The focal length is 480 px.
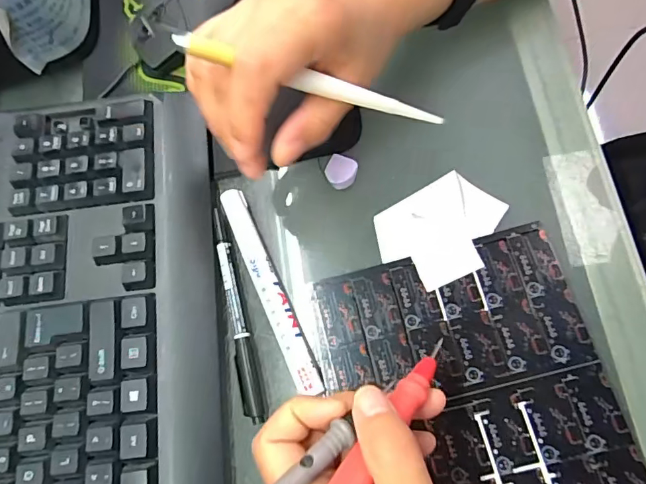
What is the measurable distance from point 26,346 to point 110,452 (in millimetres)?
82

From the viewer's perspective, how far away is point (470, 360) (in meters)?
0.27

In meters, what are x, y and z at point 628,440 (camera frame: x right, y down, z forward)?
(0.158, 0.103, 0.246)

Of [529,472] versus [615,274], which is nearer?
[529,472]

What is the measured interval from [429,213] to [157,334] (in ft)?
0.59

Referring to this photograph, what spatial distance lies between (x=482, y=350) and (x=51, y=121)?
12.89 inches

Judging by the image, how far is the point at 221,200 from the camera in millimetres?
320

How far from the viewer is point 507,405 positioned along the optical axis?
10.23 inches

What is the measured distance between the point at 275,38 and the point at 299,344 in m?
0.17

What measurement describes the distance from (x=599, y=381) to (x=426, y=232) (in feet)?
0.40

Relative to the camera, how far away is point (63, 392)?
10.88 inches

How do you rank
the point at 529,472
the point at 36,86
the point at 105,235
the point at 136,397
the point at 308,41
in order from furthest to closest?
the point at 36,86, the point at 105,235, the point at 136,397, the point at 529,472, the point at 308,41

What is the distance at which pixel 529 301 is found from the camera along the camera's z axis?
0.27 meters

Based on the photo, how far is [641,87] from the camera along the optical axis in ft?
2.08

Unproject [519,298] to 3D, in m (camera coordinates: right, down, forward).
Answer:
(0.113, 0.033, 0.275)

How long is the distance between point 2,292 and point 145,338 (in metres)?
0.10

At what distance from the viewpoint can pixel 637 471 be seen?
0.24 meters

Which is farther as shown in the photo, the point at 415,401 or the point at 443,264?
the point at 443,264

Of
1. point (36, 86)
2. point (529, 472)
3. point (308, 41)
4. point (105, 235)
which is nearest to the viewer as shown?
point (308, 41)

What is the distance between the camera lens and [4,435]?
27.1cm

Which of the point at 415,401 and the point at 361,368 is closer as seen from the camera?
the point at 415,401

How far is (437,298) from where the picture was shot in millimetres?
281

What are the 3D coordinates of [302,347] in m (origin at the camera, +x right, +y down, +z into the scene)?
(-0.013, 0.063, 0.286)
